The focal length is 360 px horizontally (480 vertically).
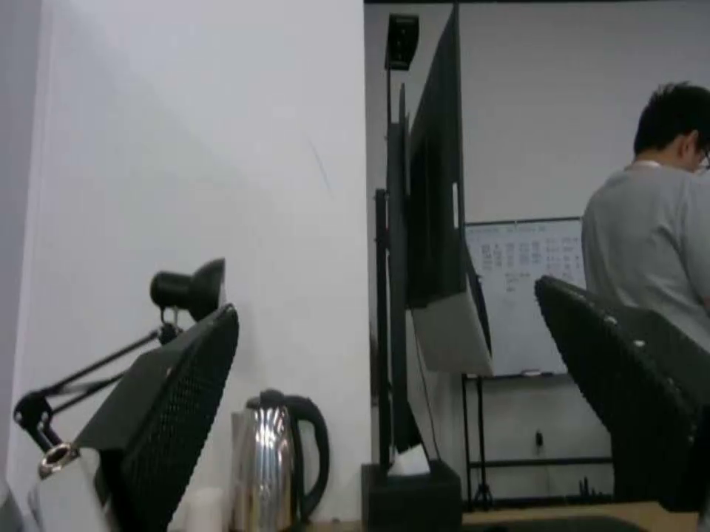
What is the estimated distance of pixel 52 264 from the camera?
87.2cm

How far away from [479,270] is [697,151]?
1.569 metres

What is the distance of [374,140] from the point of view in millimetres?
3091

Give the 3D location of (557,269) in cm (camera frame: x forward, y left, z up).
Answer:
(263.9, -151.0, -0.2)

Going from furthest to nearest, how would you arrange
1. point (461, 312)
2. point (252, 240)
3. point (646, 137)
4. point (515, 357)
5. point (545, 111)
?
1. point (545, 111)
2. point (515, 357)
3. point (461, 312)
4. point (646, 137)
5. point (252, 240)

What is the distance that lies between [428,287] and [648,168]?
0.780m

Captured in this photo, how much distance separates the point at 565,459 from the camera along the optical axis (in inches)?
107.57

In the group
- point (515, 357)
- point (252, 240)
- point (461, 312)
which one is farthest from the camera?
point (515, 357)

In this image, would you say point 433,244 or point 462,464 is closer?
point 433,244

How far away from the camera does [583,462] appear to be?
2.708m

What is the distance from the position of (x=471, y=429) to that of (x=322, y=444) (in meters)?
2.303

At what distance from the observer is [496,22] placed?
3.115 m

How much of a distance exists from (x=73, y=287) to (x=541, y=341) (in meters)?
2.729

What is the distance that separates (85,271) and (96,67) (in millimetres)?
402

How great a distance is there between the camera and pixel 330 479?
2.752 feet

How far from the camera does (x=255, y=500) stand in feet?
2.261

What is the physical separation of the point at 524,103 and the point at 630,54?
0.981 meters

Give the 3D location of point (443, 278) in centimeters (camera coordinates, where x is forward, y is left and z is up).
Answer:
(87.3, -21.8, -1.7)

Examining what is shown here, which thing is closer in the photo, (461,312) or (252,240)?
(252,240)

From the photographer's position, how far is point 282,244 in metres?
0.893

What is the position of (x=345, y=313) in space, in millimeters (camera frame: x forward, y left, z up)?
(878, 22, -82)

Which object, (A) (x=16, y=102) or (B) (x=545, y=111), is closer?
(A) (x=16, y=102)

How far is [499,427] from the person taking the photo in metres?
2.838
